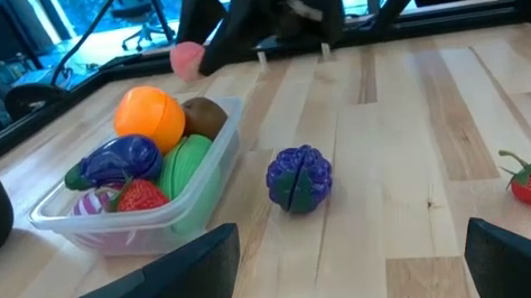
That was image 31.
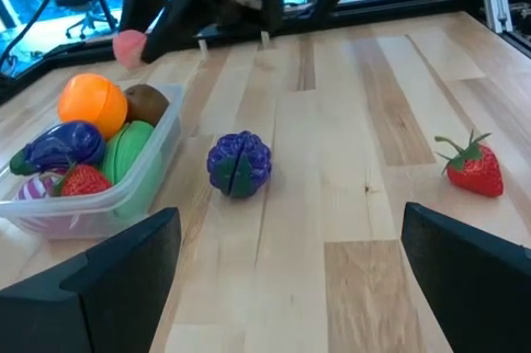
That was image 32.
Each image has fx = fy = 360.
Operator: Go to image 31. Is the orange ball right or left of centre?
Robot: Left
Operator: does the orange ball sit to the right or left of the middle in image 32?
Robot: Left
